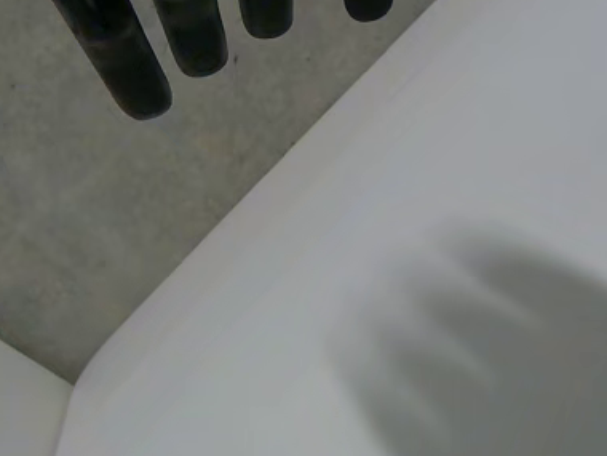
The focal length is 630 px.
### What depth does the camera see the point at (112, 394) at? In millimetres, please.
533 mm.

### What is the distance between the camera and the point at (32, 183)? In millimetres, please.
632 mm.

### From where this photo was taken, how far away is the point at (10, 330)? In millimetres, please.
661 mm.

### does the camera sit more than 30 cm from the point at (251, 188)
Yep.

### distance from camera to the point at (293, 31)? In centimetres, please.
63.8 cm.

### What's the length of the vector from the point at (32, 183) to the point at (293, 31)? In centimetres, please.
28.9 cm.

